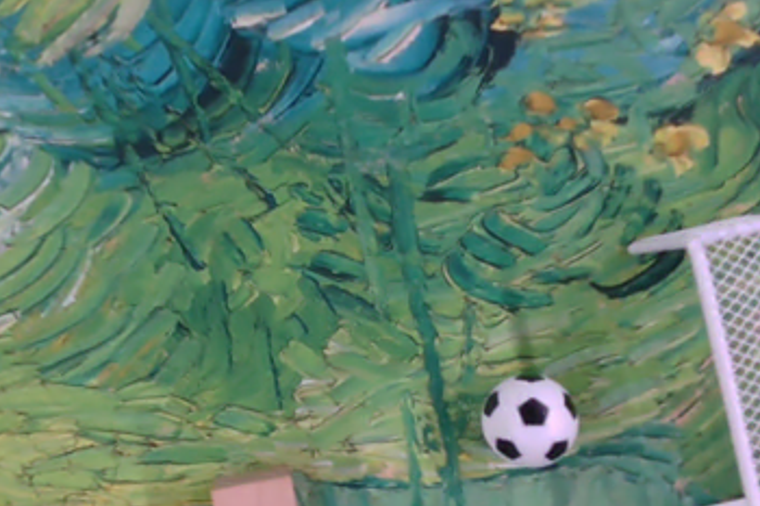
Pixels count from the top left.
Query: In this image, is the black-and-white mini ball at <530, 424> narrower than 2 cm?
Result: No
